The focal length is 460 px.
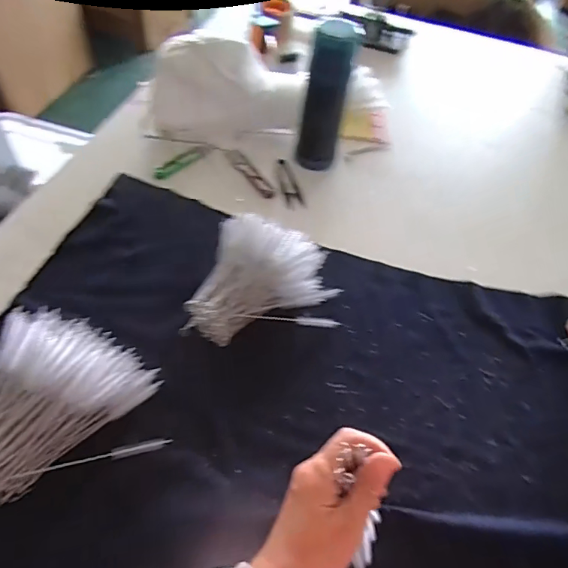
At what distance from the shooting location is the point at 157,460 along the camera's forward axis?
0.426 m

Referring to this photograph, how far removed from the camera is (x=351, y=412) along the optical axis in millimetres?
475

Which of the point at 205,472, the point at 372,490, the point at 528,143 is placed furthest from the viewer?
the point at 528,143

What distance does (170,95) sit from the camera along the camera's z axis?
25.80 inches

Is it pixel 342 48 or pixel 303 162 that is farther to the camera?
pixel 303 162

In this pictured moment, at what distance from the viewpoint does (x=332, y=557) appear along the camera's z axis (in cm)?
29.6

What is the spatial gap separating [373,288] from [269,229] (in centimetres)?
15.3

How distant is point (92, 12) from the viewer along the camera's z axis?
182.0 cm

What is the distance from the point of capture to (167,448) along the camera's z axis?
17.04 inches

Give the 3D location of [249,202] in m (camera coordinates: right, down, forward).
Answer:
(-0.049, -0.114, 0.638)

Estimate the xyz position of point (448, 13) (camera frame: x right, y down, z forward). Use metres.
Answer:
(0.585, -0.958, 1.619)

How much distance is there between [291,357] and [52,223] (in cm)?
33.6

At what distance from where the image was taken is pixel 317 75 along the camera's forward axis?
0.606m

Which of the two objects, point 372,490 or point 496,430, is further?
point 496,430

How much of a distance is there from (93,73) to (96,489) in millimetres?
1948

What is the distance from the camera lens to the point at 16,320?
441 millimetres

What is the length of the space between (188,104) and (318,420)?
48.1 cm

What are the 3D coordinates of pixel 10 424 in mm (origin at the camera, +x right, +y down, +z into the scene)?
(-233, 120, 388)

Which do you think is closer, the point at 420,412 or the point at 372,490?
the point at 372,490

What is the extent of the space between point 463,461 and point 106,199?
1.757 feet

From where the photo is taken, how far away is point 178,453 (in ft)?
1.417

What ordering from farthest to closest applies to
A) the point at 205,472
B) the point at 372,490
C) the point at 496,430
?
1. the point at 496,430
2. the point at 205,472
3. the point at 372,490

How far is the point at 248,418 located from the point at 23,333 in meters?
0.228
